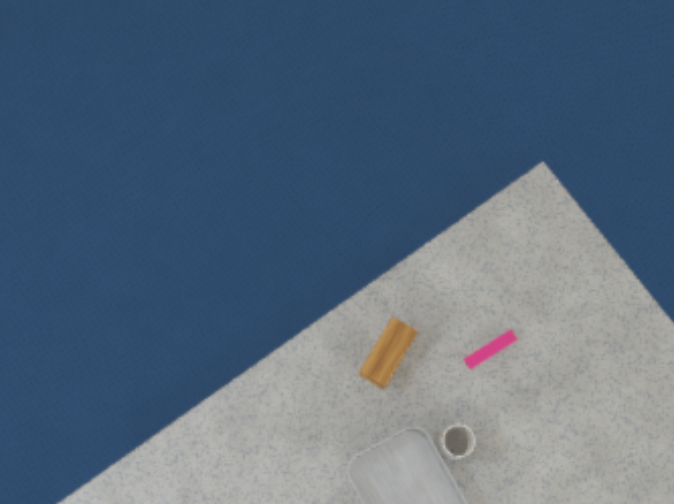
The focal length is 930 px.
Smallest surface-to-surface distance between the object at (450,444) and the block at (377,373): 8.0 cm
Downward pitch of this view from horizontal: 74 degrees
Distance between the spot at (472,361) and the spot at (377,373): 11.3 cm
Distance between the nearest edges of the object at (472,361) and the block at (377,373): 5.9 cm
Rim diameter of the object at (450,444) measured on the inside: 3.2 cm
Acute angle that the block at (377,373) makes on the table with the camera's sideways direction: 59 degrees
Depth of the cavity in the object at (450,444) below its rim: 4.2 cm
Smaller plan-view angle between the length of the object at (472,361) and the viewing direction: 56 degrees
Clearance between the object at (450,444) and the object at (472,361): 6.9 cm
